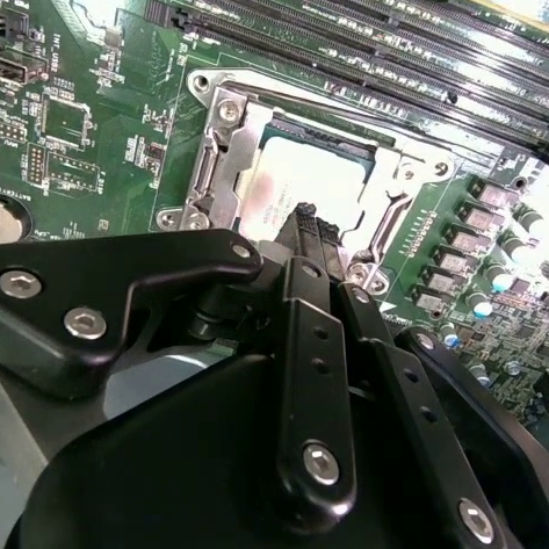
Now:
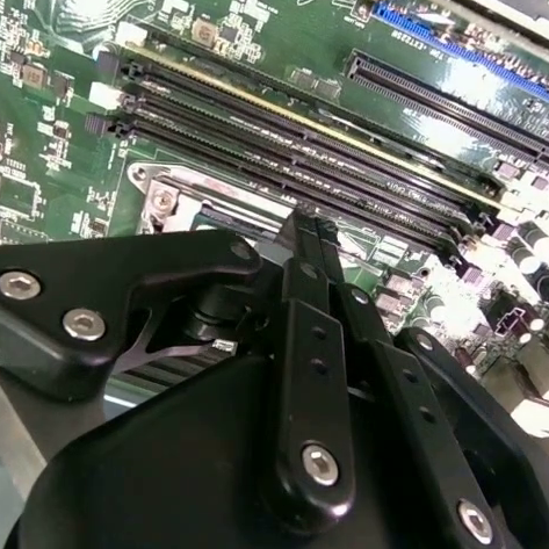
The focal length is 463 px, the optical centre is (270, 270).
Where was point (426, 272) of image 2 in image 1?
[522, 182]
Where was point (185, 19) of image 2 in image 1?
out of view
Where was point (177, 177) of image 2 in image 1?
[243, 82]
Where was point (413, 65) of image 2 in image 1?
out of view
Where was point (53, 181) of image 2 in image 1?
[105, 101]
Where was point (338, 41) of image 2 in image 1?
out of view
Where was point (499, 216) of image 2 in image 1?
out of view
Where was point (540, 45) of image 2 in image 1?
out of view
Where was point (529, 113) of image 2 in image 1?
out of view
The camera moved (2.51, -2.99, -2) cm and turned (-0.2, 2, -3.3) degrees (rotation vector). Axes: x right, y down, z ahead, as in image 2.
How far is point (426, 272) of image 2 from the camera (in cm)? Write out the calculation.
Same point in image 1: (522, 182)
Lens distortion: small
With the camera's turn undone = (522, 182) rotated by (0.2, -2, 3.3) degrees = (506, 196)
Parallax in x = 506 - 426 = 80 px
Pixels from centre = 506 - 270 = 236 px
Depth = (focal length · move right - pixels from centre · move ahead) / parallax = (463 · 2.51 - 236 · (-2)) / 80 = (1162.13 - (-472)) / 80 = 1634.13 / 80 = 20.4 cm
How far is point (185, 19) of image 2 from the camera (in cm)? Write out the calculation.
Same point in image 1: out of view, so can't triangulate
Depth by eye ≈ 15.2 cm
